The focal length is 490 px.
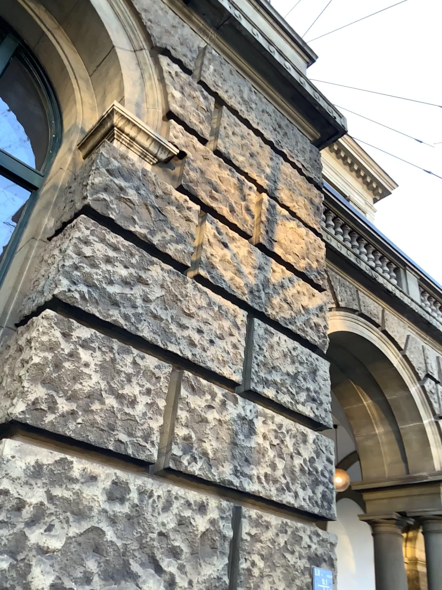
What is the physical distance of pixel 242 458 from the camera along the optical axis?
7.73ft

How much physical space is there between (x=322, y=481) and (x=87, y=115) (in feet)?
8.38

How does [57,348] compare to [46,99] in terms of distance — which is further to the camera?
[46,99]

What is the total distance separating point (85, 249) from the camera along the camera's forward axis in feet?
7.12

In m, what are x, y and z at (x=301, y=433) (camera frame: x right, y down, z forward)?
(0.46, 0.81, 2.73)

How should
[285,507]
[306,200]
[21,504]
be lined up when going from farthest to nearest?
[306,200], [285,507], [21,504]

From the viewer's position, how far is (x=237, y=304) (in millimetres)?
2766

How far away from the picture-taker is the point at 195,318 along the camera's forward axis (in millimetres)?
2492

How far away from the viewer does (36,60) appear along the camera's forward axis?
3.18m

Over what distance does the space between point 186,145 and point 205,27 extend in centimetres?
128

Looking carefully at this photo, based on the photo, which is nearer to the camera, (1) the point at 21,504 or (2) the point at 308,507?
(1) the point at 21,504

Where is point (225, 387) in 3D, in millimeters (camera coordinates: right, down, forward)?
(27, 492, 2455)

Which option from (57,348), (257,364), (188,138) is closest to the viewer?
(57,348)

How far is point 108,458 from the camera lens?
1.89 metres

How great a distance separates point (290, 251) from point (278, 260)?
19cm

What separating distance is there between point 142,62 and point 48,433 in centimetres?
232

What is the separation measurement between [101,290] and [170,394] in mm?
556

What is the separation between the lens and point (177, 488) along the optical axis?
2016 millimetres

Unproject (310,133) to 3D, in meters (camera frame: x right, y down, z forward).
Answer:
(0.80, -1.37, 4.33)

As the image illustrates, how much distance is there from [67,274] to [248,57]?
275 centimetres

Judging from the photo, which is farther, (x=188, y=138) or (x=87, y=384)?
(x=188, y=138)

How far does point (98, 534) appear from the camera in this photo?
173 centimetres

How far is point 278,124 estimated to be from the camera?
13.1ft
